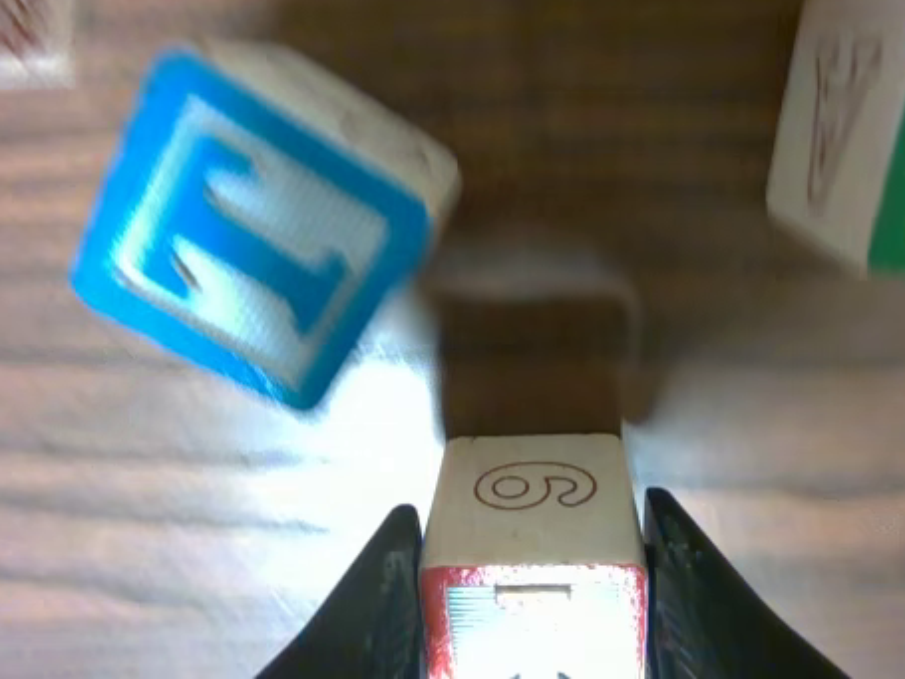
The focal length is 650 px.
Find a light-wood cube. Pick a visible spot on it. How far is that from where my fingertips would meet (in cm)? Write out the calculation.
Where the fingertips would meet: at (513, 554), depth ≈ 9.5 cm
Light-wood cube: at (532, 568), depth ≈ 8.0 cm
Forward = object depth - fingertip depth = 8.0 - 9.5 = -1.5 cm
Right of the fingertips ≈ 0.2 cm
Down from the fingertips ≈ -0.4 cm
Straight-line distance = sqrt(forward^2 + right^2 + down^2) = sqrt((-1.5)^2 + 0.2^2 + (-0.4)^2) = 1.6 cm
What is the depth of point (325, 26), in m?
0.086
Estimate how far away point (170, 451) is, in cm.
11.1
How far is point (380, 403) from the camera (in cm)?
10.7
